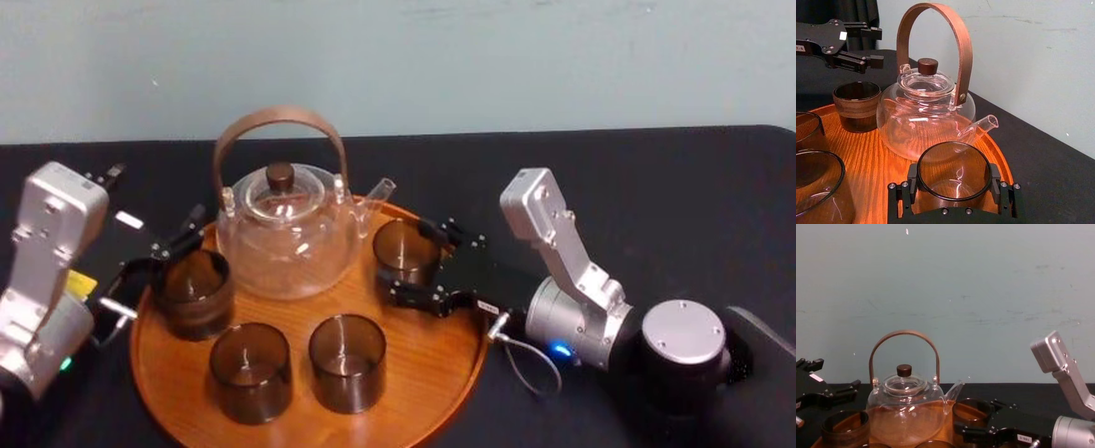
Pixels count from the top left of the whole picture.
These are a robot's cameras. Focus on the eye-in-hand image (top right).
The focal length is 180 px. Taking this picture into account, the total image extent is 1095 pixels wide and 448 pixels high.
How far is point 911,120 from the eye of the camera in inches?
8.49

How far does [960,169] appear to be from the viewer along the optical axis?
0.651 feet

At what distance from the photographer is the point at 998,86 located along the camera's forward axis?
1.354ft

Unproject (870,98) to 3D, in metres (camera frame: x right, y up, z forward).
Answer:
(-0.109, 0.023, 0.265)

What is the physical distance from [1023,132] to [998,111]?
0.08 metres

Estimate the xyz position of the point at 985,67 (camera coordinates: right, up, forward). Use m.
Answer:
(0.092, 0.110, 0.429)

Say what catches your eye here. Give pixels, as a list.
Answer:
- glass (954, 158)

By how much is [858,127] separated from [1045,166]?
0.934ft

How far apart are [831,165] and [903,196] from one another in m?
0.08

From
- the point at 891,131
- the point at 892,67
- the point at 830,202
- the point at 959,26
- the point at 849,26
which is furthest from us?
the point at 892,67

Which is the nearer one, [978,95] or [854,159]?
[854,159]

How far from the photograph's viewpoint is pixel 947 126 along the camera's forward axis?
0.22m

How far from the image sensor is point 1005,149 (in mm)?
291

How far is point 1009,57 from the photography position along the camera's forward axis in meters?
0.37

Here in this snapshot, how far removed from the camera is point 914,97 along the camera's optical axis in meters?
0.22

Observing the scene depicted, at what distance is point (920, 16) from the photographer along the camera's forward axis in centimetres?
58.4

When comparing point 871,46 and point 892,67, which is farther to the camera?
point 871,46

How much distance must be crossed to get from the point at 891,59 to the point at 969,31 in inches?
12.89
